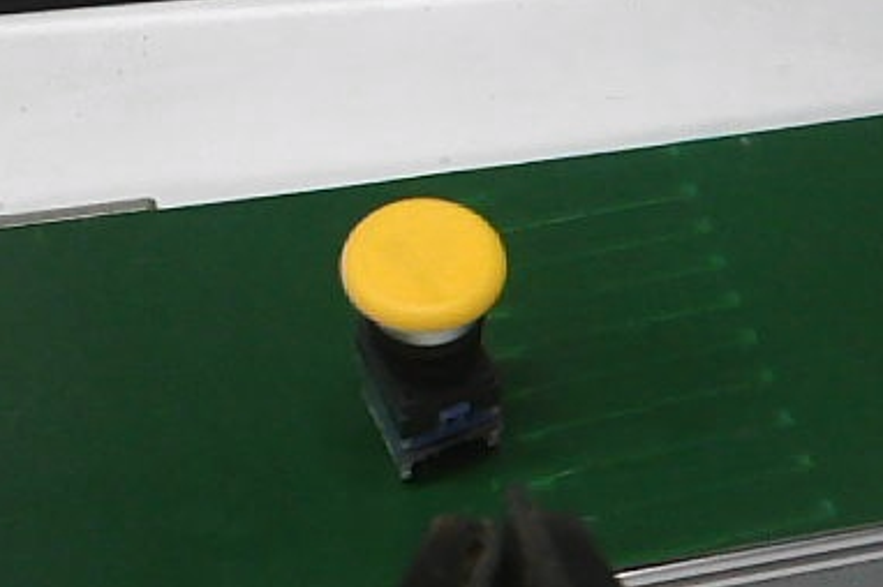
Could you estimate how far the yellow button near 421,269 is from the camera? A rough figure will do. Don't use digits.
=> Twenty-five centimetres
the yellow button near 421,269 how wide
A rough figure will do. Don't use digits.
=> Four centimetres
